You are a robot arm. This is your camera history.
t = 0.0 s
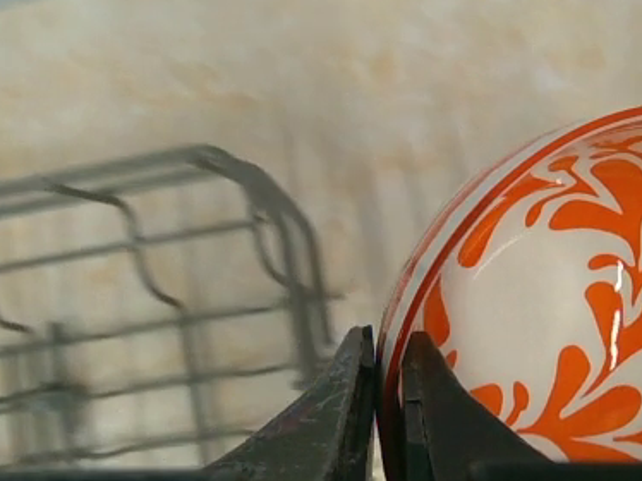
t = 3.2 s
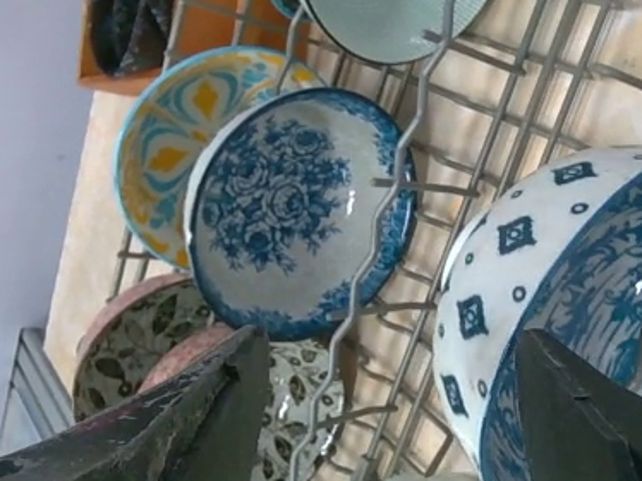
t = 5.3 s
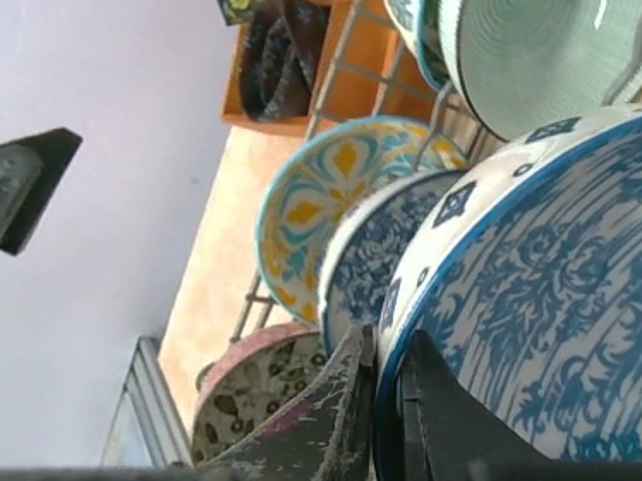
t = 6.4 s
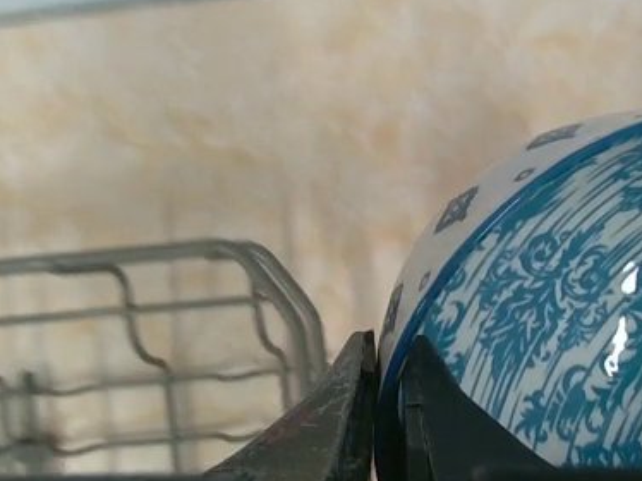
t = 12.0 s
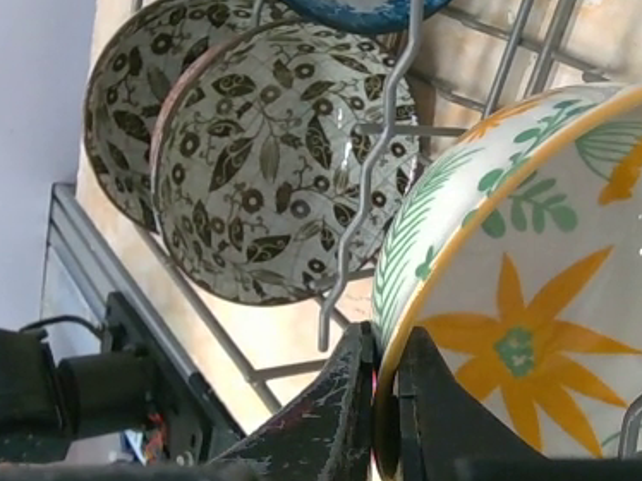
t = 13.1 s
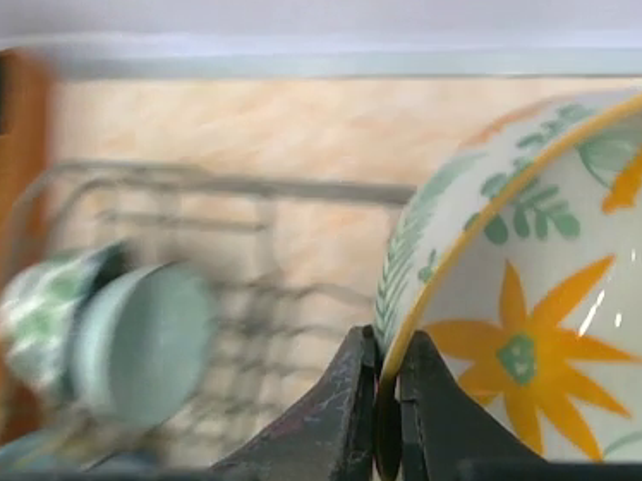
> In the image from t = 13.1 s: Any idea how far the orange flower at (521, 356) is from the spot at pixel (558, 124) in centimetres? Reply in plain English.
Close to 8.1cm.
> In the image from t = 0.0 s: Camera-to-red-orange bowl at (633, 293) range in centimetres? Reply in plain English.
It's roughly 16.2cm from the lens.
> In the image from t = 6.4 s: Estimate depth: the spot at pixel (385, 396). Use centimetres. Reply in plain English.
Maybe 10.6cm.
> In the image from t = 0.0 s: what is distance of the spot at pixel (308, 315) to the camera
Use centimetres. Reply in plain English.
I'd say 33.6cm.
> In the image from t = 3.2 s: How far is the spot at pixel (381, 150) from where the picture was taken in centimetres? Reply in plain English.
Approximately 32.6cm.
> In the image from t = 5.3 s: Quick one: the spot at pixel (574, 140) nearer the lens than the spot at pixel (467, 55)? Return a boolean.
True
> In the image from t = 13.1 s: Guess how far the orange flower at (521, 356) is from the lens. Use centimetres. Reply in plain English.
Around 17.8cm.
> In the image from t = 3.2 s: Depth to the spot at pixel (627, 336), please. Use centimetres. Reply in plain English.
About 23.1cm.
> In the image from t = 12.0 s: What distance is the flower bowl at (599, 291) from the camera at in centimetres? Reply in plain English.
The depth is 17.0cm.
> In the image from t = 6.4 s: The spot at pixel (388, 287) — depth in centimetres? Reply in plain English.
The depth is 33.2cm.
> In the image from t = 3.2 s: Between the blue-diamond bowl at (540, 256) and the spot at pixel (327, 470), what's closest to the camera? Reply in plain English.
The closer one is the blue-diamond bowl at (540, 256).
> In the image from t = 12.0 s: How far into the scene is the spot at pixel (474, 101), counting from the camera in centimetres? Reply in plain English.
It's roughly 26.9cm from the lens.
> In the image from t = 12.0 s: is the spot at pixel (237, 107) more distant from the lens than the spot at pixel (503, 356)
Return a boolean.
True
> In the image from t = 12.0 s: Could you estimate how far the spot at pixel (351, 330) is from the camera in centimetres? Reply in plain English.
Its depth is about 13.8cm.
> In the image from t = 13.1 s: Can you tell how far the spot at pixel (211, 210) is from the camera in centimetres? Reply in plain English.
Around 56.5cm.
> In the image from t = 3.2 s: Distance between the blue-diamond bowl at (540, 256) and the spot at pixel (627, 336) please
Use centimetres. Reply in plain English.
Around 10.6cm, point to point.
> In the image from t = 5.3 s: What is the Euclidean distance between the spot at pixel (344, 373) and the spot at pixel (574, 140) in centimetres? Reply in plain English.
My estimate is 5.7cm.
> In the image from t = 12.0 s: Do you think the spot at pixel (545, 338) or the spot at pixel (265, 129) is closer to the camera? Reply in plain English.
The spot at pixel (545, 338), it seems.
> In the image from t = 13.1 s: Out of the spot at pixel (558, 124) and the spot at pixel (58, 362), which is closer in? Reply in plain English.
Closer: the spot at pixel (558, 124)
